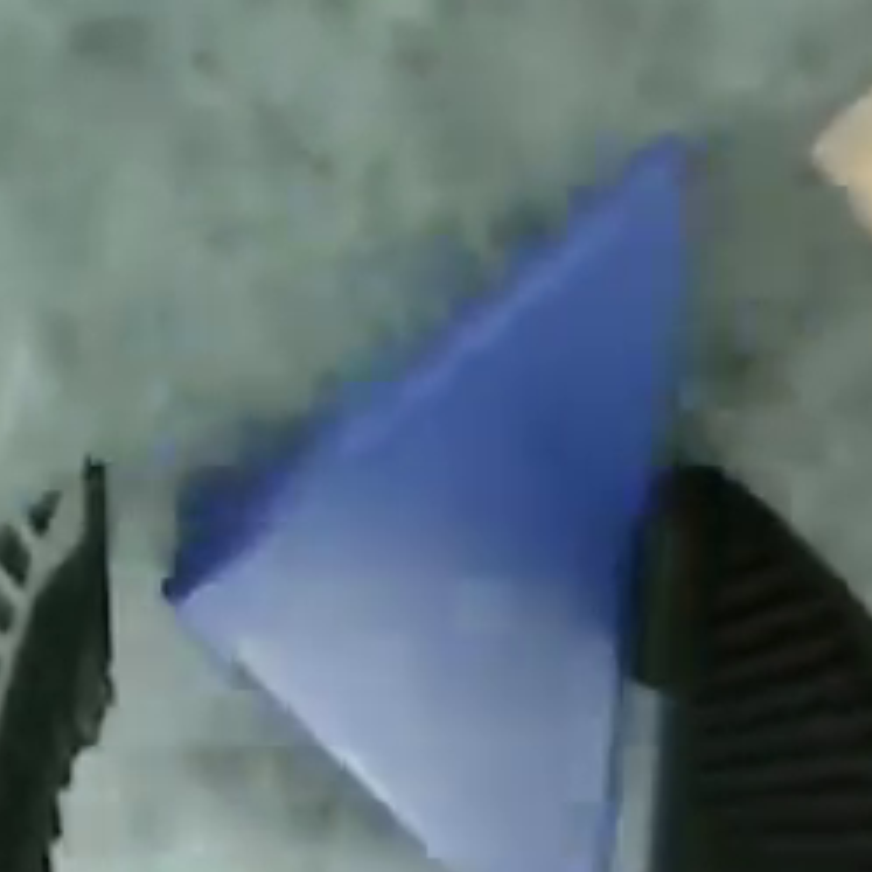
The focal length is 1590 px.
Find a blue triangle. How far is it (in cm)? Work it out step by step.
Position in the image: (414, 576)
Opposite edges: (184, 501), (632, 560)
Span in the image = sqrt((632 - 184)**2 + (560 - 501)**2) = 452 px
Physical span ~ 3.1 cm
Distance from the camera = focal length * physical span / span in the image = 1590 * 3.1 / 452 = 10.9 cm
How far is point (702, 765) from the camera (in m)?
0.091
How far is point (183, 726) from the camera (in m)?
0.119
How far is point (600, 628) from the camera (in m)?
0.108
